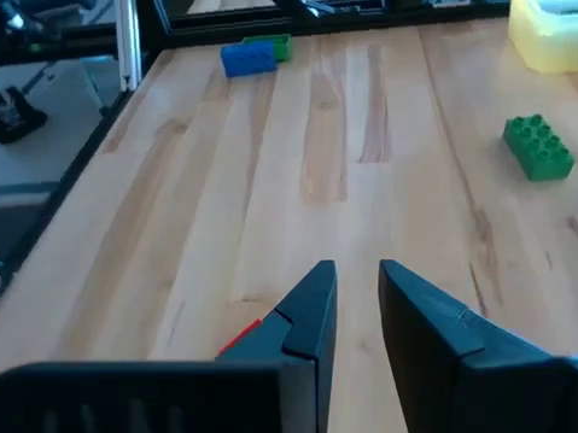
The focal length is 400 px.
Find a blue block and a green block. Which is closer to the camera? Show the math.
Blue block: at (249, 59), depth ≈ 49.2 cm
Green block: at (546, 161), depth ≈ 31.5 cm
Compare the depths: 31.5 < 49.2
Closer: green block
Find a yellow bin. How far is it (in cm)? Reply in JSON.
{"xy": [573, 35], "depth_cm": 39.4}
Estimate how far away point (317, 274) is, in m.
0.095
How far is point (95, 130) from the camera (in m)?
0.454
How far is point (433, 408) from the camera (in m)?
0.069
